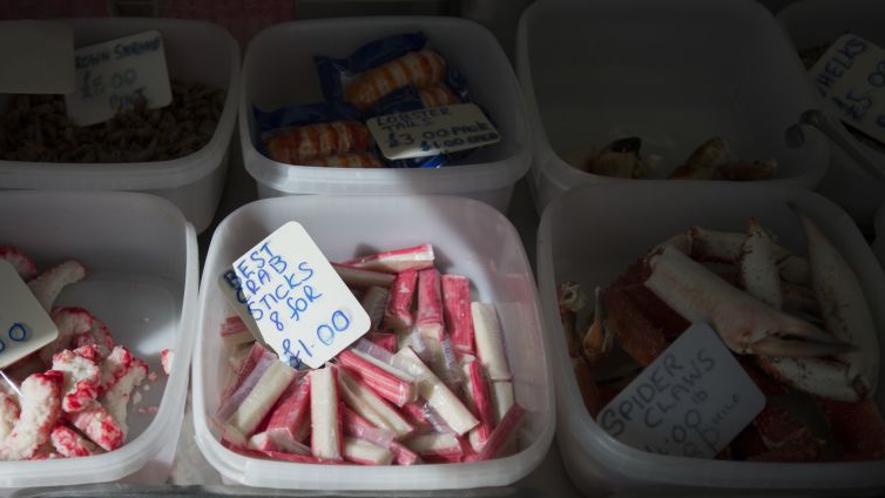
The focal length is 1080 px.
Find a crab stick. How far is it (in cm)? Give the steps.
Position in the image: (325, 415)
Edges: (324, 365), (328, 459)
Size in pixels = √((328 − 324)² + (459 − 365)²) = 94 px
True size ≈ 5.4 cm
Distance = focal length × true size / size in pixels = 1080 × 5.4 / 94 = 62.0 cm
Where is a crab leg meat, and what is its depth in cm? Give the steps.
Position in the image: (733, 311)
Edges: (647, 260), (839, 350)
Size in pixels = √((839 − 647)² + (350 − 260)²) = 212 px
True size ≈ 12.3 cm
Distance = focal length × true size / size in pixels = 1080 × 12.3 / 212 = 62.7 cm
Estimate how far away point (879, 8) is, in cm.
84.0
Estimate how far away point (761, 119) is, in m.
0.816
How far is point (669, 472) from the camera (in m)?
0.574
